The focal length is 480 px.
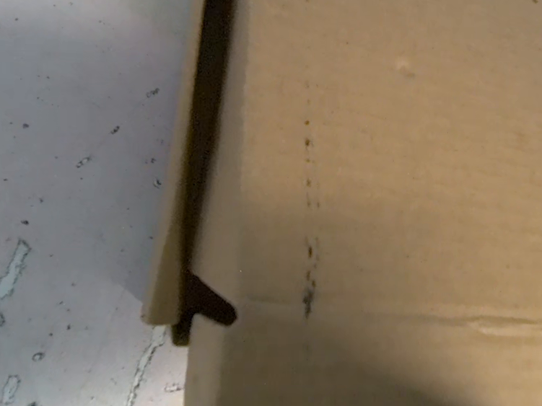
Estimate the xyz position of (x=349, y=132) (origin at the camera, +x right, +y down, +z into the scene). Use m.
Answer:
(0.018, -0.014, 0.105)

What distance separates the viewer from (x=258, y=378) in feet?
0.264

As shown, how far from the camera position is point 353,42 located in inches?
4.51

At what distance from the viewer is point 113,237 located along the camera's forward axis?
167 mm

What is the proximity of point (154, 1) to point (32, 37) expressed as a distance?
4.0 cm

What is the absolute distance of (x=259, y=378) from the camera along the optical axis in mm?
80

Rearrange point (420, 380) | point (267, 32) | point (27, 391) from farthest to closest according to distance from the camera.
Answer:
point (27, 391)
point (267, 32)
point (420, 380)

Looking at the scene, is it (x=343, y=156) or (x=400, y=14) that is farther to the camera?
(x=400, y=14)

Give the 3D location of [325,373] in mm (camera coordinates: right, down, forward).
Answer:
(10, 28, 83)

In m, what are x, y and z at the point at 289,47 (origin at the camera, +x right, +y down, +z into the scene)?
(0.005, -0.032, 0.109)

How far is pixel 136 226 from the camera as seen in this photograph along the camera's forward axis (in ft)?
0.555

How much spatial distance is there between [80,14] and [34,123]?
0.123 ft

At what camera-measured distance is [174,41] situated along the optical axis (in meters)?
0.181

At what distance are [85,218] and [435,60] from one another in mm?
117

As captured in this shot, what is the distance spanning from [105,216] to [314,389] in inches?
4.23

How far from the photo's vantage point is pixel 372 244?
95 millimetres

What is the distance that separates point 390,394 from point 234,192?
4.5cm

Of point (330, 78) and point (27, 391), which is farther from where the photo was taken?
point (27, 391)

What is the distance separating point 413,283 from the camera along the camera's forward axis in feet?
0.310

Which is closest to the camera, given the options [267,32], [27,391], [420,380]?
[420,380]

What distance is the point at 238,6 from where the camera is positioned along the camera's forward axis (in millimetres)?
118

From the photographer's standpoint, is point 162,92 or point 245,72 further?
point 162,92

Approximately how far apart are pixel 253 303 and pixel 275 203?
1.8cm
